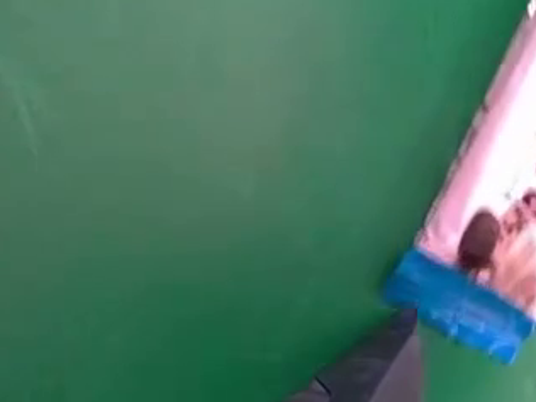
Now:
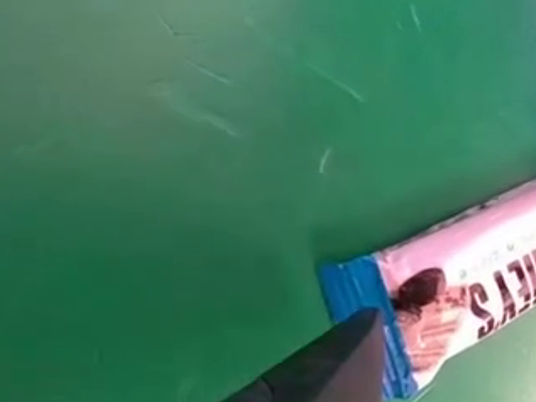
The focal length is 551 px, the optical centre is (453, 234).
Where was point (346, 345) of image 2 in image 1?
on the gripper
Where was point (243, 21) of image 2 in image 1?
out of view
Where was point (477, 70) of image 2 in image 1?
out of view
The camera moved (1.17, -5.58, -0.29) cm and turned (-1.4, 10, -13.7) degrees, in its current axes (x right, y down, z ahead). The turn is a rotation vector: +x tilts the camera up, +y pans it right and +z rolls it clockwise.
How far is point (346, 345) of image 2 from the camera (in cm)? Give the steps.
Same point in image 1: it moves with the camera, so can't triangulate
Depth by eye ≈ 8.3 cm
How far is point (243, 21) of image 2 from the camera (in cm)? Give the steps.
Same point in image 1: out of view, so can't triangulate
Depth by eye ≈ 10.5 cm
